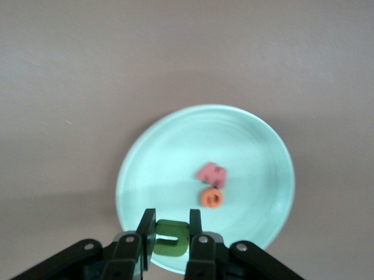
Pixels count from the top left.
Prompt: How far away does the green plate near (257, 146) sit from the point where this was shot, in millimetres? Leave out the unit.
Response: 262

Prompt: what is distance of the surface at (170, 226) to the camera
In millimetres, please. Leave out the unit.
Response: 146

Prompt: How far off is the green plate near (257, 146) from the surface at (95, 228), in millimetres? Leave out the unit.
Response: 211

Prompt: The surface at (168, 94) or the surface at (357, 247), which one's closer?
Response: surface at (168, 94)

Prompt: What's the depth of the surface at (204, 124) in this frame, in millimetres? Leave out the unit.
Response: 249

